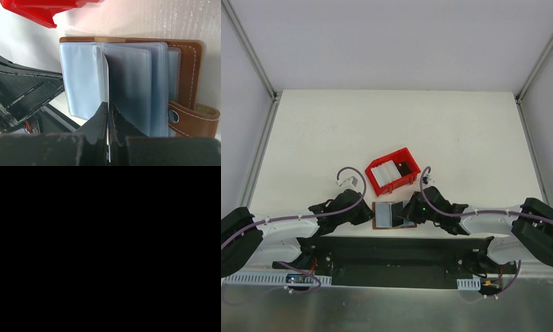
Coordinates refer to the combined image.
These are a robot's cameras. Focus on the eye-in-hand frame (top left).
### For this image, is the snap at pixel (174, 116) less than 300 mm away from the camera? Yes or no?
yes

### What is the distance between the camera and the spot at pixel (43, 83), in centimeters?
20.4 cm

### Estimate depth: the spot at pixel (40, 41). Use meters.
0.255 m

